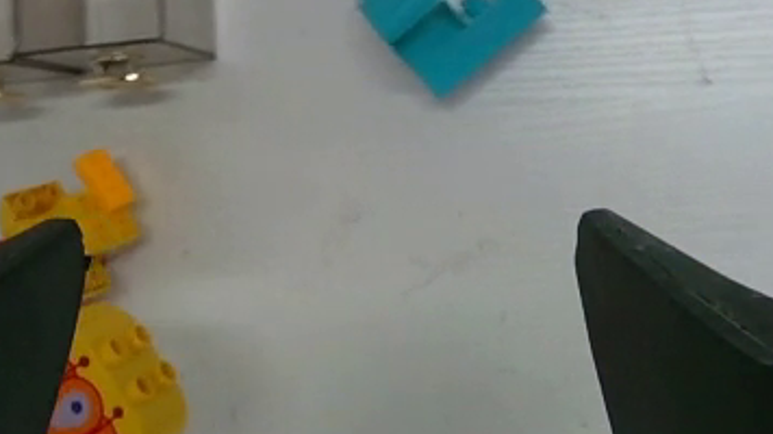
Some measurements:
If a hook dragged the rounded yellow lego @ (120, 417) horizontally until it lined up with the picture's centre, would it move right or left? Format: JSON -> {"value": "right"}
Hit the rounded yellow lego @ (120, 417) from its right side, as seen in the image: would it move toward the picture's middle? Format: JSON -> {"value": "no"}
